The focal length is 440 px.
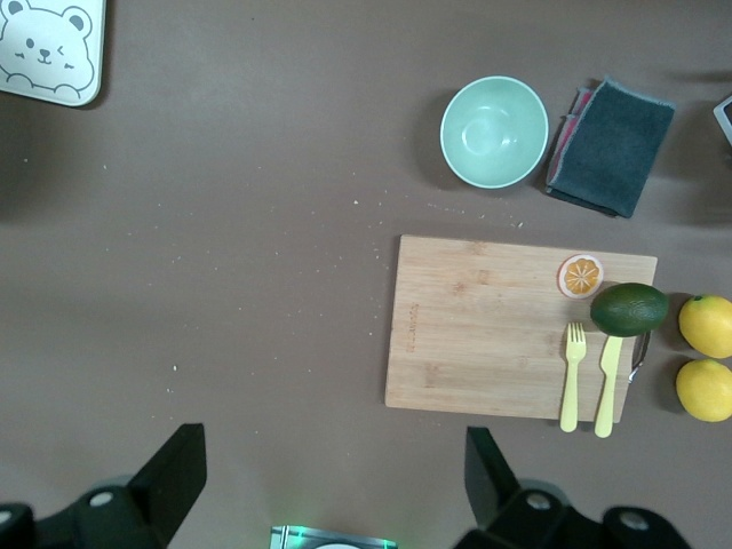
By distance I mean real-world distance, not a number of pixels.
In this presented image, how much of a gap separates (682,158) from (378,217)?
0.383 metres

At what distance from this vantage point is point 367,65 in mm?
525

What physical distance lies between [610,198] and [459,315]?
0.760 ft

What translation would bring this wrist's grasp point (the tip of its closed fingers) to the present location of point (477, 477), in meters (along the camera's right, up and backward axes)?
(0.043, 0.001, 0.034)

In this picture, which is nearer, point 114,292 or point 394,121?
point 394,121

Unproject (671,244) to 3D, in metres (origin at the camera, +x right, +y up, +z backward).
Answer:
(0.390, 0.042, -0.564)

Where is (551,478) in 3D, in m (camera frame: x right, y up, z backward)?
(0.267, -0.295, -0.640)

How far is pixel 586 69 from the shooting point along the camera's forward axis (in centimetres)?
52.1

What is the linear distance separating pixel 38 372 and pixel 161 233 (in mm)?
279

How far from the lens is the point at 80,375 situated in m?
0.621

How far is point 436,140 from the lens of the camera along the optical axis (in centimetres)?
54.2

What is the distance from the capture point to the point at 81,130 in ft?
1.796

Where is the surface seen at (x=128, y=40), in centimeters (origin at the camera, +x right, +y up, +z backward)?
(-28.7, 28.2, -52.3)

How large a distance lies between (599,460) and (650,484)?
87mm

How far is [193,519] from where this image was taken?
0.669m

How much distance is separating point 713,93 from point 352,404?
597 millimetres

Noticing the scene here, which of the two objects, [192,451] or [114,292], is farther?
[114,292]

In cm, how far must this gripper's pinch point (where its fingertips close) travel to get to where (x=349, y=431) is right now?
49.5

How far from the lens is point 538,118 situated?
488 mm

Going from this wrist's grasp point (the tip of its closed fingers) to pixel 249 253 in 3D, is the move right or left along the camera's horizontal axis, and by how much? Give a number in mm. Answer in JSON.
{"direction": "left", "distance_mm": 144}

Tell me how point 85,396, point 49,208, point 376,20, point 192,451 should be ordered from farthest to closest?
point 85,396 > point 49,208 > point 376,20 > point 192,451

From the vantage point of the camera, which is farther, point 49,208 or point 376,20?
point 49,208

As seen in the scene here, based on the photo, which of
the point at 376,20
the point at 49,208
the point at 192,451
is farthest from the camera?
the point at 49,208

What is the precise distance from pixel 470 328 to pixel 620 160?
272mm

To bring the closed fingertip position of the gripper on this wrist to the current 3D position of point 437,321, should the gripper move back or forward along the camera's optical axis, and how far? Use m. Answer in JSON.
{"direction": "forward", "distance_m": 0.415}

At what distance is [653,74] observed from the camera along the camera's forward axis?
521 mm

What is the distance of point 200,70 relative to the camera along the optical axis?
0.529 meters
